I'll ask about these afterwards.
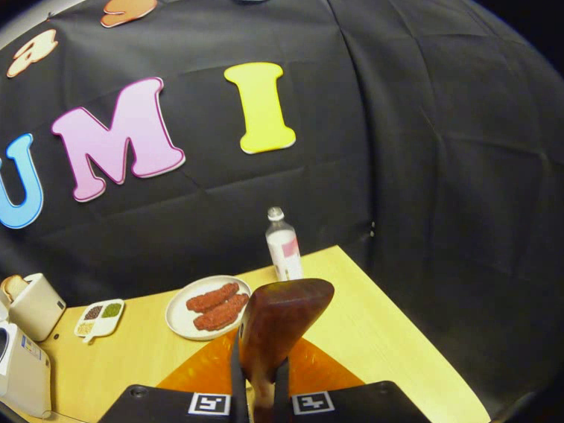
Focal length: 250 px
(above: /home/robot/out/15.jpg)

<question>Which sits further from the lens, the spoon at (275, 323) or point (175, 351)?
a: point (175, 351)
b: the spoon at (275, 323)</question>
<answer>a</answer>
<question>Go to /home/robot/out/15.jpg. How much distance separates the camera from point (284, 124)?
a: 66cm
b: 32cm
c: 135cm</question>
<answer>a</answer>
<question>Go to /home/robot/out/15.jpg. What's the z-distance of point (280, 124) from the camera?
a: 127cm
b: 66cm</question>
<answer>b</answer>
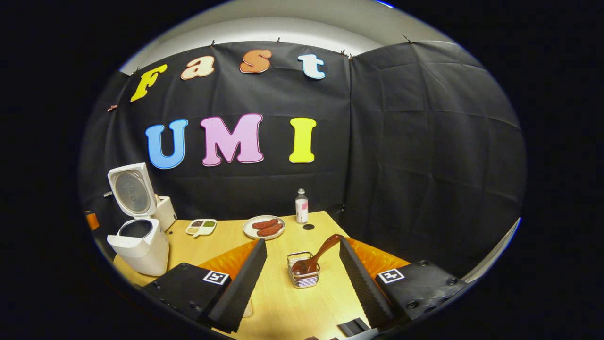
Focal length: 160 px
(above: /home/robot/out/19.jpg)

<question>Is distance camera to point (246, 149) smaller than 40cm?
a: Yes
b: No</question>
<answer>b</answer>
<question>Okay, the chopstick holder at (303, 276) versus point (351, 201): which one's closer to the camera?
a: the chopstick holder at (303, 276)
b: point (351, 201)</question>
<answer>a</answer>
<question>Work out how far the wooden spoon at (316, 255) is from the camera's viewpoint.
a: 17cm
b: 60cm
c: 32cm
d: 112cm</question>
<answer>c</answer>
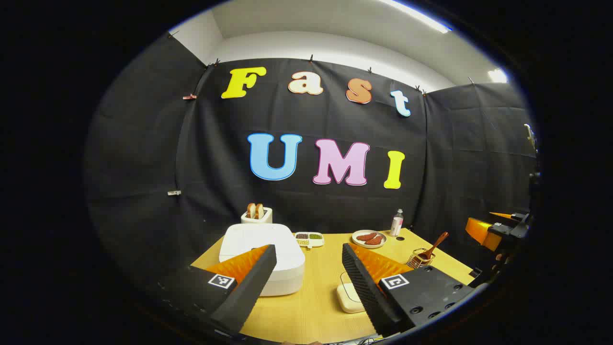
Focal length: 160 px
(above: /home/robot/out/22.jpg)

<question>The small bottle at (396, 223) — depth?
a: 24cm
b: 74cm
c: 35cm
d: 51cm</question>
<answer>b</answer>
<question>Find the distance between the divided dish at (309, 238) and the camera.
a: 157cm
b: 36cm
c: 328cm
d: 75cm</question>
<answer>d</answer>
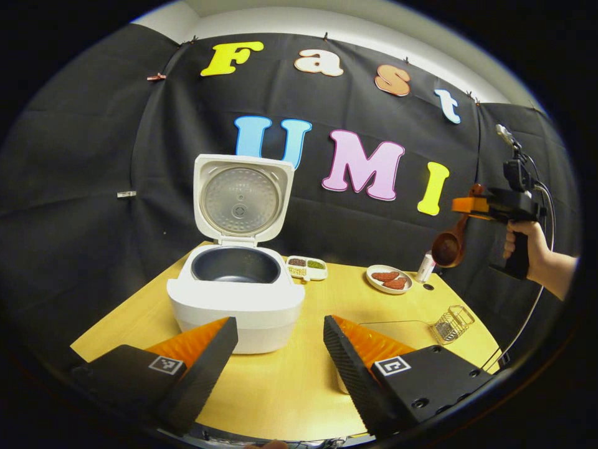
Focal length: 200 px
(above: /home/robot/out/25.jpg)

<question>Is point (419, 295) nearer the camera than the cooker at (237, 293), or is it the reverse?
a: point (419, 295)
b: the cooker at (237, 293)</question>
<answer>b</answer>
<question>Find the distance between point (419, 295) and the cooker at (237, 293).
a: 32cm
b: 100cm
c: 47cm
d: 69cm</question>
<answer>d</answer>
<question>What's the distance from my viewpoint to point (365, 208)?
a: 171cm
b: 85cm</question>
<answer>b</answer>
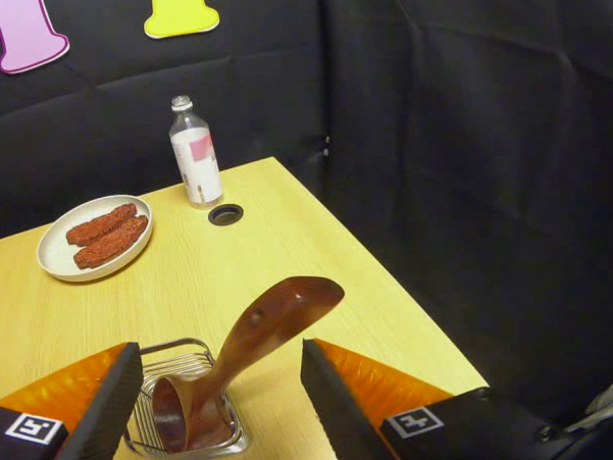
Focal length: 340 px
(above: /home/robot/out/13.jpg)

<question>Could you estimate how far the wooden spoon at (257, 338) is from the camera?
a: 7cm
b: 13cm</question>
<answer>b</answer>
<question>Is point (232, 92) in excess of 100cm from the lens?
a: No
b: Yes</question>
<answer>a</answer>
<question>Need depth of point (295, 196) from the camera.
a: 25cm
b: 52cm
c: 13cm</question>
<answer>b</answer>
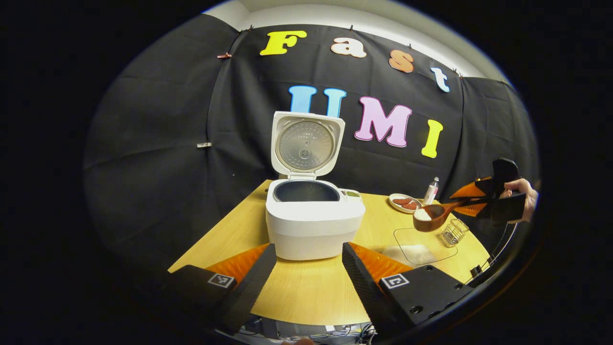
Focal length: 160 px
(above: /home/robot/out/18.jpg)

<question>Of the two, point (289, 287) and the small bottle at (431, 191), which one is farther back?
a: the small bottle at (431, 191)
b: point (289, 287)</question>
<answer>a</answer>
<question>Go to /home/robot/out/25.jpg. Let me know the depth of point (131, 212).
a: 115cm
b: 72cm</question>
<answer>b</answer>
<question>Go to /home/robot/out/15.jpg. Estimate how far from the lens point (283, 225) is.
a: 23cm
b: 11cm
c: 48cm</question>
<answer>c</answer>
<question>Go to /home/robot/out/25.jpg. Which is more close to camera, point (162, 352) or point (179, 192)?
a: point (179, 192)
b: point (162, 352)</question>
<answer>b</answer>
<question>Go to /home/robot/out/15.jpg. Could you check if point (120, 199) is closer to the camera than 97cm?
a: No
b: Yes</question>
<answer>b</answer>
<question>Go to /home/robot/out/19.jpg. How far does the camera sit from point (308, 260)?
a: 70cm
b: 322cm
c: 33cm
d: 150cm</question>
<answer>c</answer>
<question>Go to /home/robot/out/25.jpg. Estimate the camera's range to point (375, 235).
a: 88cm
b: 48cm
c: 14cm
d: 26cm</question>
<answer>a</answer>
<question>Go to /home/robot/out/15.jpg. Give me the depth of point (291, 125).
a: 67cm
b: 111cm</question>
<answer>a</answer>
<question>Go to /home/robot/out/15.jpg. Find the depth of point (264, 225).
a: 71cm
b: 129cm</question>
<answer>a</answer>
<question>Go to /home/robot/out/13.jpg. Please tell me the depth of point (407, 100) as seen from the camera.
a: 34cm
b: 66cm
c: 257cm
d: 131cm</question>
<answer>b</answer>
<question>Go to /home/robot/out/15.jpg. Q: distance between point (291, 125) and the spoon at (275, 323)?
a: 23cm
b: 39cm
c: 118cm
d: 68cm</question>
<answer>d</answer>
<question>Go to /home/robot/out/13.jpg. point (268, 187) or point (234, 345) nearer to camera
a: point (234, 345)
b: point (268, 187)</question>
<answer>a</answer>
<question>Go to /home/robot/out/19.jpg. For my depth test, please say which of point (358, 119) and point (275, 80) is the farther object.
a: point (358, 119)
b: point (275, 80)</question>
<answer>a</answer>
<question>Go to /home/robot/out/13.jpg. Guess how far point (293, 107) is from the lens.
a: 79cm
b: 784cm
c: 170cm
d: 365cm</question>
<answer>a</answer>
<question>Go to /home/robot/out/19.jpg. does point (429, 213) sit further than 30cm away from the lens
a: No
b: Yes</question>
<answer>b</answer>
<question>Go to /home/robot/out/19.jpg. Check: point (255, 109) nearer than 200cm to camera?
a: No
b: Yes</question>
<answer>b</answer>
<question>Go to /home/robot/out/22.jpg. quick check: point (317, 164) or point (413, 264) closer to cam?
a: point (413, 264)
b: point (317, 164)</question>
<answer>a</answer>
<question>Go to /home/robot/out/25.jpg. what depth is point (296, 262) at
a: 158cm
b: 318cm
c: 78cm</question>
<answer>c</answer>
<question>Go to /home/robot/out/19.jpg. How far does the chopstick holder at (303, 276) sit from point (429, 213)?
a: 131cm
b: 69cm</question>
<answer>b</answer>
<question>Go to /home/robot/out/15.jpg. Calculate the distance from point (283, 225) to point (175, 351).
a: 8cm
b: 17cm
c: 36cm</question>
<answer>c</answer>
